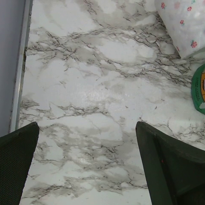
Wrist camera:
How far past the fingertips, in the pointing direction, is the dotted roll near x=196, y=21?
Roughly 16.1 cm.
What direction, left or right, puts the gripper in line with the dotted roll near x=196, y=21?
Right.
